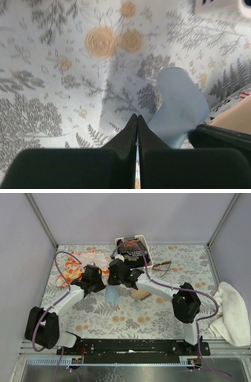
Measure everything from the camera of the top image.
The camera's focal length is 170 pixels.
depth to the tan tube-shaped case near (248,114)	0.304 meters
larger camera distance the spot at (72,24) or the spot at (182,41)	The spot at (182,41)
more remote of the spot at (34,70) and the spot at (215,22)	The spot at (215,22)
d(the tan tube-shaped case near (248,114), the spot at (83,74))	0.308 meters
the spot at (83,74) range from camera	0.219 meters
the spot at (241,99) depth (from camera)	0.248 meters
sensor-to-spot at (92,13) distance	0.206 meters
